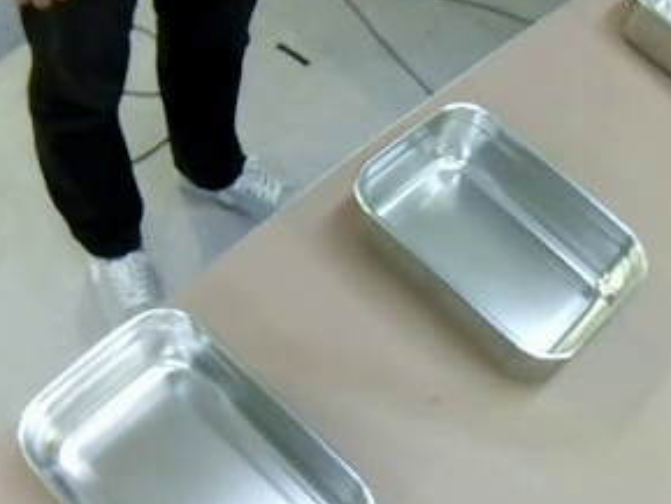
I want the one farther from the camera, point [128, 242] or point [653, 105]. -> point [128, 242]
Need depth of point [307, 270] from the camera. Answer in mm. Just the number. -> 571
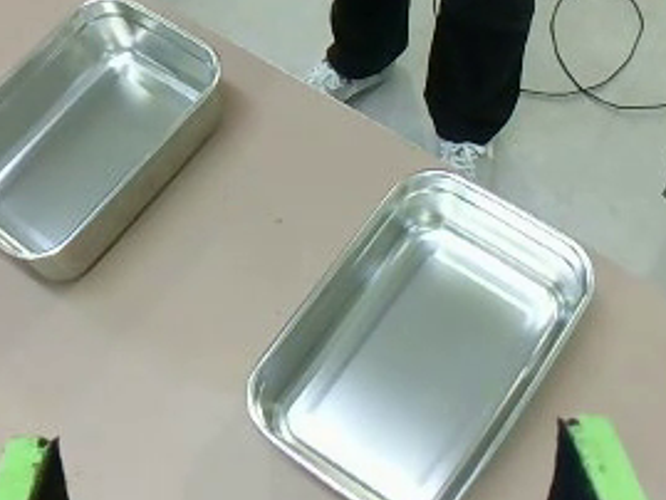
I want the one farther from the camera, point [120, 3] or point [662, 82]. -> point [662, 82]
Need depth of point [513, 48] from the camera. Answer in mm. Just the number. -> 1327
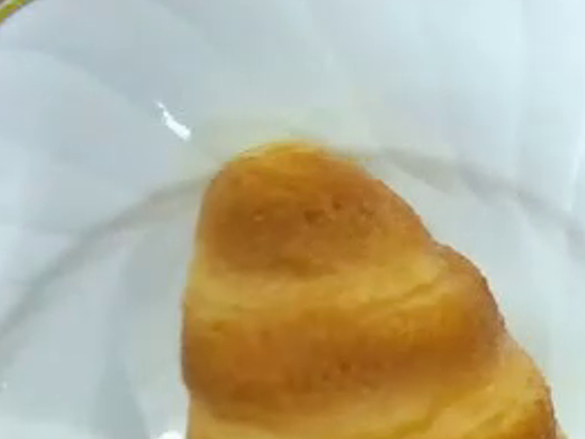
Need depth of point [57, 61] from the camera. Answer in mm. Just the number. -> 114
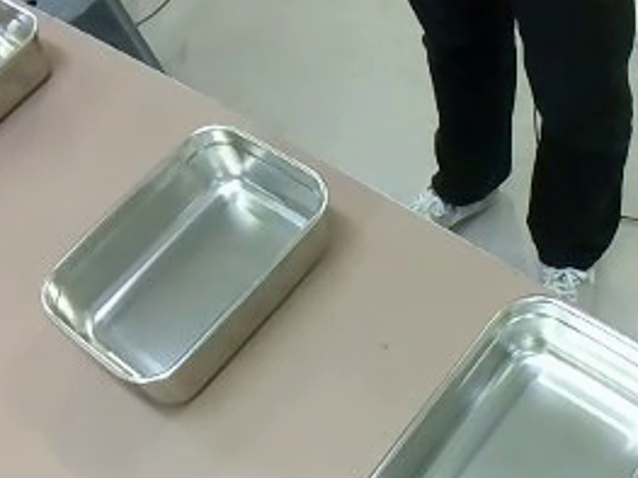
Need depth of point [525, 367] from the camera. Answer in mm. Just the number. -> 526
